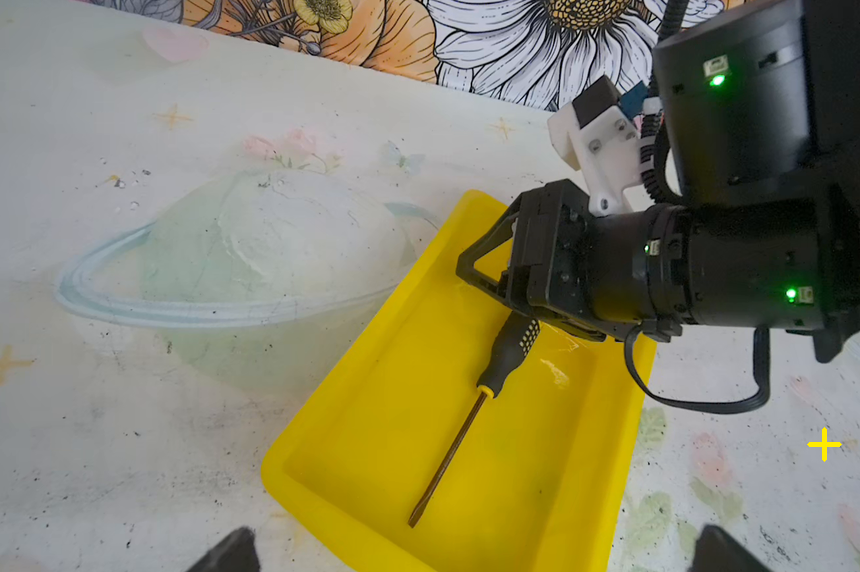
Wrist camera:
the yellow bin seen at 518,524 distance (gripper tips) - 0.216 m
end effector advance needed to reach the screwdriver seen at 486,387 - 0.200 m
